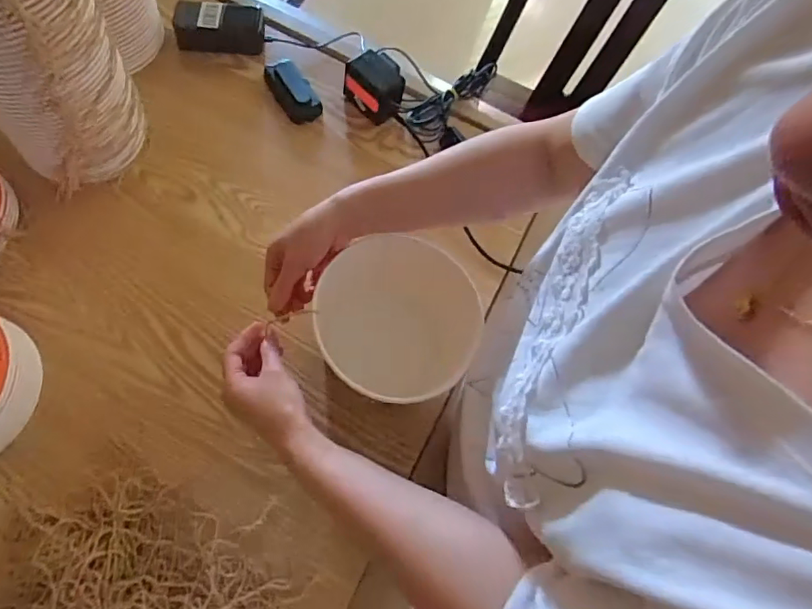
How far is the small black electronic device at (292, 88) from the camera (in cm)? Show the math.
Endpoints: (273, 62), (311, 122)
True size ≈ 10.4 cm
Size in pixels = √((311 − 273)² + (122 − 62)²) = 71 px
Focal length ≈ 520 px
Depth = focal length × true size ÷ size in pixels = 520 × 10.4 ÷ 71 = 76.2 cm
